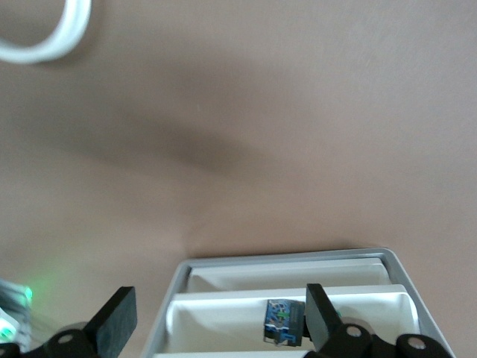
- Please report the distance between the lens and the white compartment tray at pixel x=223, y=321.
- around 32.5 centimeters
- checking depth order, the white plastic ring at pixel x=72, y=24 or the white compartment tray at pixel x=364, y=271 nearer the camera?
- the white plastic ring
